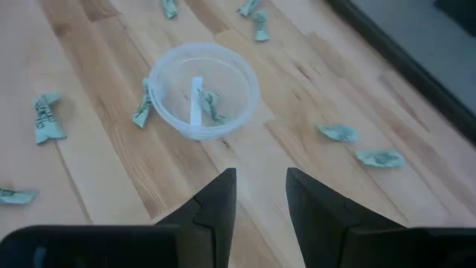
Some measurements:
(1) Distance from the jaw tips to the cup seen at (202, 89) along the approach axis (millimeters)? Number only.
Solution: 188
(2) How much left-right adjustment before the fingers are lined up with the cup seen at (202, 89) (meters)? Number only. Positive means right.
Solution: -0.054
